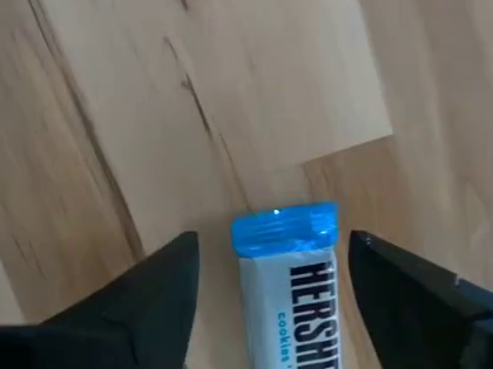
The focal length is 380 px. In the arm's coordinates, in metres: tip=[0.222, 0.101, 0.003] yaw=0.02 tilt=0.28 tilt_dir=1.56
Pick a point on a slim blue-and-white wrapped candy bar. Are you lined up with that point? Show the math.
Slim blue-and-white wrapped candy bar: at (289, 293)
Where the gripper would land: (279, 243)
Error right in the image ≈ 0.003 m
Error up in the image ≈ -0.016 m
Image right, in the arm's axes = (cos(yaw), sin(yaw)) = (cos(0.02), sin(0.02)) = (1.000, 0.020)
Image up, in the arm's axes = (-sin(yaw), cos(yaw)) = (-0.020, 1.000)
Move = error right × image right + error up × image up = 0.003 × (1.000, 0.020) + (-0.016) × (-0.020, 1.000) = (0.003, -0.016) m
New position = tip + move = (0.222, 0.101) + (0.003, -0.016) = (0.225, 0.085) m
Distance to move = √(0.003² + (-0.016)²) = 0.016 m
Lined up (within 0.02 m)? 0.016 < 0.02, so yes
